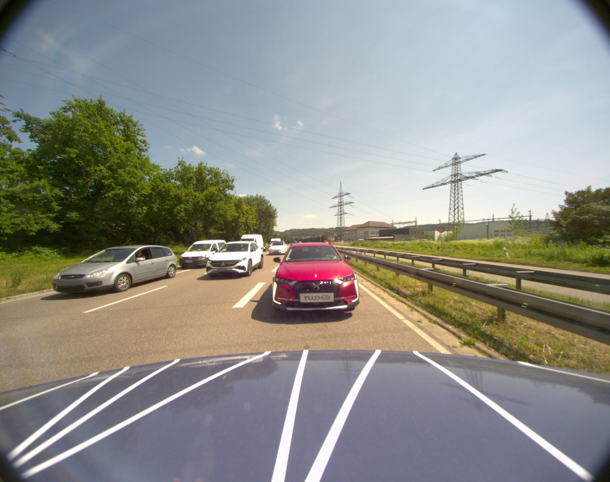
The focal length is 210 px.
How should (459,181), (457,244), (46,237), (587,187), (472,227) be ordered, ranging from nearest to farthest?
(46,237) → (587,187) → (457,244) → (472,227) → (459,181)

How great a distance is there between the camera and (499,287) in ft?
23.4

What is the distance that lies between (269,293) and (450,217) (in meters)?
64.0

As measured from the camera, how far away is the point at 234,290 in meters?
7.58

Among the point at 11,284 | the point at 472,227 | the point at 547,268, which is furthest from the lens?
the point at 472,227

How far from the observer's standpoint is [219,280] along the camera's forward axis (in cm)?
969

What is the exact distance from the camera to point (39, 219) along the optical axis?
1545 centimetres

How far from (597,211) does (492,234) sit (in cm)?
1534

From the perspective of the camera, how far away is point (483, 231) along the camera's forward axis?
34.2 metres

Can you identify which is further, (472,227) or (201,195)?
(472,227)

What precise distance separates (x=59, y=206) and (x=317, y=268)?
24.0 meters

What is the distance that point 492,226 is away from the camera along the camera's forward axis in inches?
1287

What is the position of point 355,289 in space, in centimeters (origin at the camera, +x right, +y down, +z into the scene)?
(96, 91, 422)

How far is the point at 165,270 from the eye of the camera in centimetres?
951

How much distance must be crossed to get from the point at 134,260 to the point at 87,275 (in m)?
1.85

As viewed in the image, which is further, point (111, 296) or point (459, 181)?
point (459, 181)

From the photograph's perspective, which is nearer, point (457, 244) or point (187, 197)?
point (187, 197)

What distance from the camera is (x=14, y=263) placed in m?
13.9

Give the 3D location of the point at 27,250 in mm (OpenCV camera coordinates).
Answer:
(-20260, 500, 15557)

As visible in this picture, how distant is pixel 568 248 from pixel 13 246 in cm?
4165

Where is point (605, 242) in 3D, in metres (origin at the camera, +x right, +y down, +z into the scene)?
(23.62, -0.09, 16.89)

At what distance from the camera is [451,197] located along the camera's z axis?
55513mm

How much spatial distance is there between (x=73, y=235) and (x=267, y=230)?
5019cm
